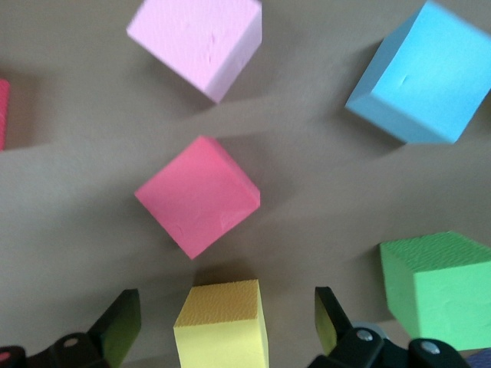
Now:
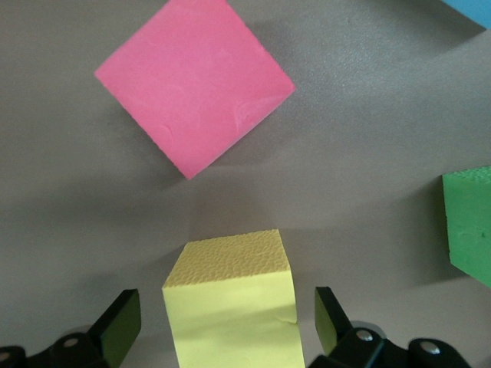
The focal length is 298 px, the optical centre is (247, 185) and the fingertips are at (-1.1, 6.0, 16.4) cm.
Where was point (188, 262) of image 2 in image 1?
[191, 306]
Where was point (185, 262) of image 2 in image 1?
[189, 306]
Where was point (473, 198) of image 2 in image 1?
[394, 266]
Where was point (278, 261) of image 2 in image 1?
[251, 311]
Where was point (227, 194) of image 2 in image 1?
[221, 253]
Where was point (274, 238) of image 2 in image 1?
[253, 288]
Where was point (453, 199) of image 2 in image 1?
[386, 263]
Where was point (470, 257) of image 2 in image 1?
[397, 307]
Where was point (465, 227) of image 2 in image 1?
[392, 284]
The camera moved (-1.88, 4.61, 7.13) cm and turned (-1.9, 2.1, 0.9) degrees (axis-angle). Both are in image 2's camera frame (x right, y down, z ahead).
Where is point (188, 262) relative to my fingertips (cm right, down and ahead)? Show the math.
Match in image 1: (191, 306)
Lens distortion: small
Corrected for the turn = (191, 306) rotated by (1.9, -2.1, -0.9) degrees = (182, 296)
Shift in y = 296 - 262 = 34 px
Pixels from centre = 296 - 185 = 111 px
Depth = (focal length * move down - pixels from centre * move ahead) / shift = (298 * 4.61 - 111 * 7.13) / 34 = (1373.78 - 791.43) / 34 = 582.35 / 34 = 17.1 cm
Right of the camera = (x - centre x) * depth / focal length = (188 - 247) * 17.1 / 298 = -3.4 cm
Down from the camera = (y - centre y) * depth / focal length = (262 - 185) * 17.1 / 298 = 4.4 cm
Offset = (right, down, depth) - fingertips = (-3.4, 4.4, 17.1) - (-1.1, 6.0, 16.4) = (-2.3, -1.6, 0.7) cm
Between the fingers? maybe
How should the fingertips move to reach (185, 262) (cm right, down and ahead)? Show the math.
Match in image 1: (189, 306)
Lens distortion: small
Corrected for the turn = (189, 306) rotated by (1.9, -2.1, -0.9) degrees = (180, 296)
Shift in y = 296 - 262 = 34 px
Pixels from centre = 296 - 185 = 111 px
Depth = (focal length * move down - pixels from centre * move ahead) / shift = (298 * 4.61 - 111 * 7.13) / 34 = (1373.78 - 791.43) / 34 = 582.35 / 34 = 17.1 cm
Right of the camera = (x - centre x) * depth / focal length = (185 - 247) * 17.1 / 298 = -3.6 cm
Down from the camera = (y - centre y) * depth / focal length = (262 - 185) * 17.1 / 298 = 4.4 cm
Offset = (right, down, depth) - fingertips = (-3.6, 4.4, 17.1) - (-1.1, 6.0, 16.4) = (-2.5, -1.6, 0.7) cm
Between the fingers? maybe
